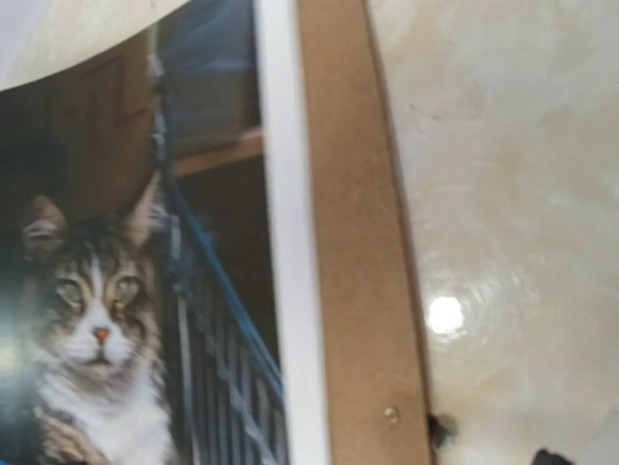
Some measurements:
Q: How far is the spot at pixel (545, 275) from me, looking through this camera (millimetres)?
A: 114 millimetres
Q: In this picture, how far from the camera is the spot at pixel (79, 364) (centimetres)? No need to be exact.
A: 22 centimetres
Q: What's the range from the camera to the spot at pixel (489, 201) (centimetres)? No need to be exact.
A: 12 centimetres
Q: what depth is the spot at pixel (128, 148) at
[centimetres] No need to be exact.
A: 22 centimetres
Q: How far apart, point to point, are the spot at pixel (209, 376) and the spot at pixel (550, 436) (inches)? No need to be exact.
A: 5 inches
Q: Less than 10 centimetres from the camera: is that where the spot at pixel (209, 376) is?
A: nope
